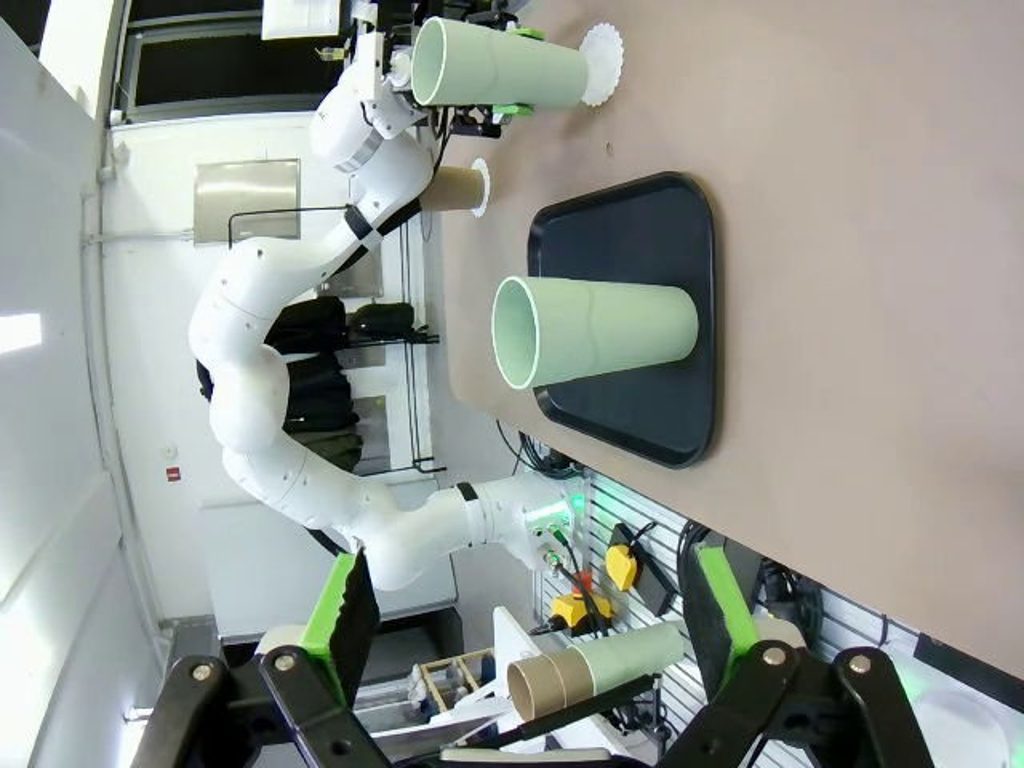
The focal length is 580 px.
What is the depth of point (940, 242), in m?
0.264
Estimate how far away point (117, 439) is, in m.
3.628
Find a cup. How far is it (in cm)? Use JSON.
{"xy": [560, 328], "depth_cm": 40.9}
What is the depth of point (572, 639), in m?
0.976
